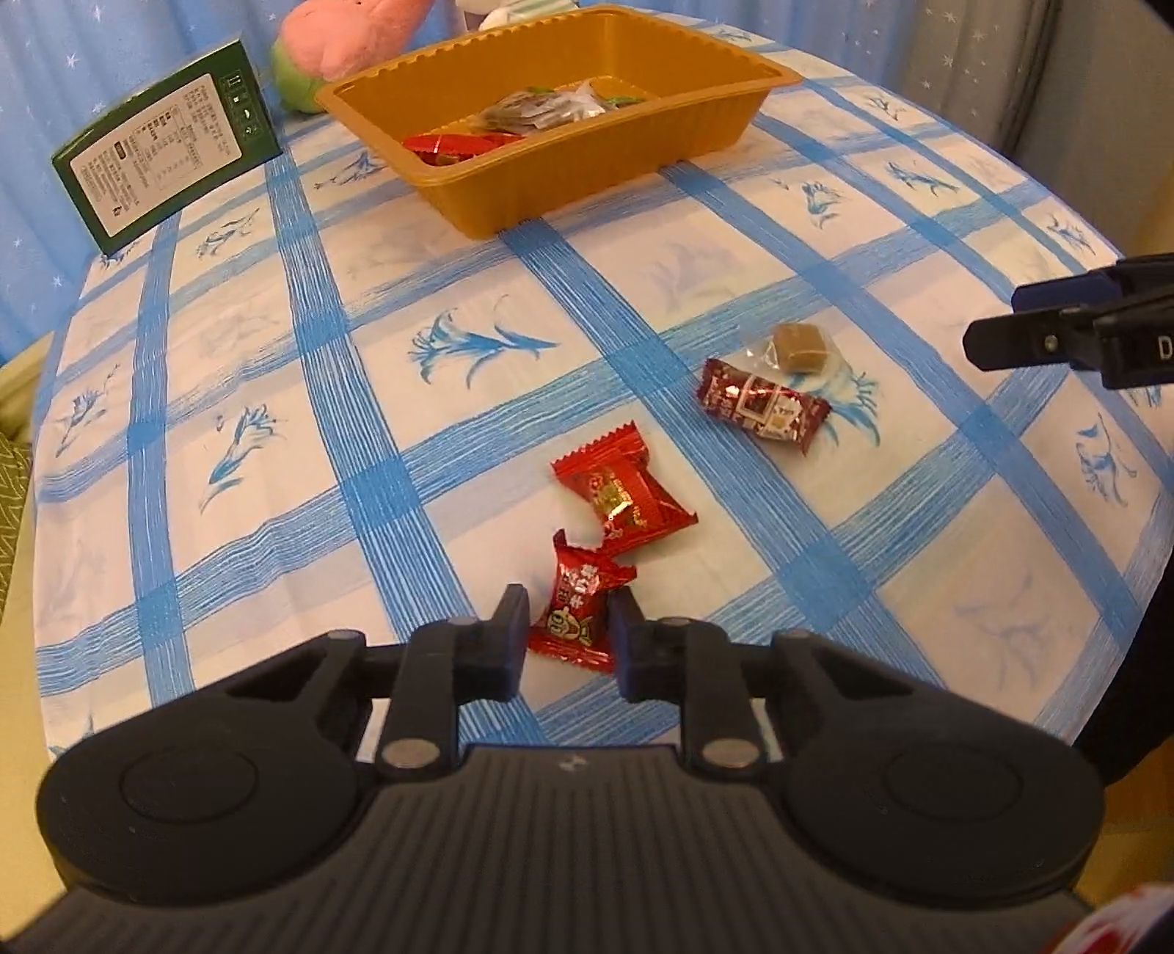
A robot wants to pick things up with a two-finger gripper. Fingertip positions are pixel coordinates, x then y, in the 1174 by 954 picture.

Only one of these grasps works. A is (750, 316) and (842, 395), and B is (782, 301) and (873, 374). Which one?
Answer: A

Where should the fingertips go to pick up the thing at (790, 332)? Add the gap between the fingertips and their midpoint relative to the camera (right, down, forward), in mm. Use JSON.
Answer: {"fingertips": [[747, 353], [839, 354]], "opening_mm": 44, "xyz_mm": [96, -48, 218]}

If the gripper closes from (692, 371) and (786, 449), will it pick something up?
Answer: No

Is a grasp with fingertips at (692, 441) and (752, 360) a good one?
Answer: Yes

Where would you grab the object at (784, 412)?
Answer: [[740, 461], [772, 376]]

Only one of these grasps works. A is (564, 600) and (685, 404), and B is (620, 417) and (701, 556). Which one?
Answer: B

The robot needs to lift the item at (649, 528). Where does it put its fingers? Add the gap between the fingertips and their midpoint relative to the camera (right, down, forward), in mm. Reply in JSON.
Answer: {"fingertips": [[514, 475], [727, 538]], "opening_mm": 77, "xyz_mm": [16, 14, 185]}

